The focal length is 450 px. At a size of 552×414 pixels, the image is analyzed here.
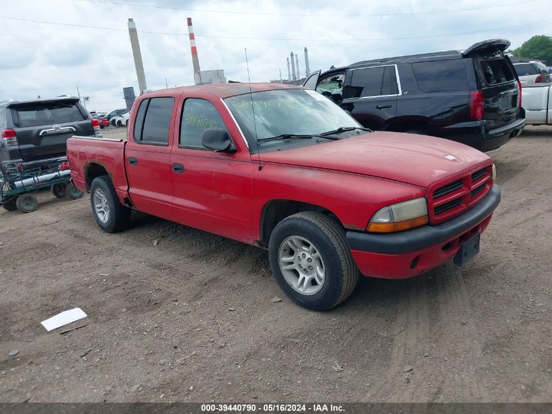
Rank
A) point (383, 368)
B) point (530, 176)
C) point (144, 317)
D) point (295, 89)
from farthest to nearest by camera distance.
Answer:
point (530, 176), point (295, 89), point (144, 317), point (383, 368)

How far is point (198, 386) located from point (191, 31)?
128 ft

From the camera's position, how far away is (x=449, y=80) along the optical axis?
6625mm

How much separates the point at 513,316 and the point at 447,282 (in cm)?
69

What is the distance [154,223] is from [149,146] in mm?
1700

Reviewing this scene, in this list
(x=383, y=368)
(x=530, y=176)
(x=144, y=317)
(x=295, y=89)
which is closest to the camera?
(x=383, y=368)

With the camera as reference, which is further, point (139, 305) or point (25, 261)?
point (25, 261)

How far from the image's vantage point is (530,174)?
7.26m

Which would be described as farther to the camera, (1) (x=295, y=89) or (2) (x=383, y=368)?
(1) (x=295, y=89)

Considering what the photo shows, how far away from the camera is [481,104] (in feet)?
20.8

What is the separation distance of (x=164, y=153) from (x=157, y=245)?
4.31ft

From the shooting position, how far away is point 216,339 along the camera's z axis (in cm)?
335

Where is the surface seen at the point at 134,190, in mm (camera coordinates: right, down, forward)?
(-1667, -192, 5293)

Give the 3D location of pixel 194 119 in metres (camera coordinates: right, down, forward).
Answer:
(-0.81, -0.87, 4.49)

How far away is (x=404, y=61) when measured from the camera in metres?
7.16

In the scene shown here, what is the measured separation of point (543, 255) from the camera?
423cm

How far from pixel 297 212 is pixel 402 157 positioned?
0.95 m

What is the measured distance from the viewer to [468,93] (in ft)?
20.9

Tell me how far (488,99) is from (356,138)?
335cm

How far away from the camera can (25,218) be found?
7.52 metres

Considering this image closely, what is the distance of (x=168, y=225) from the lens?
244 inches

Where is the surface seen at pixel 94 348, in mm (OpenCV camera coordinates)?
(-1347, 1052, 3340)
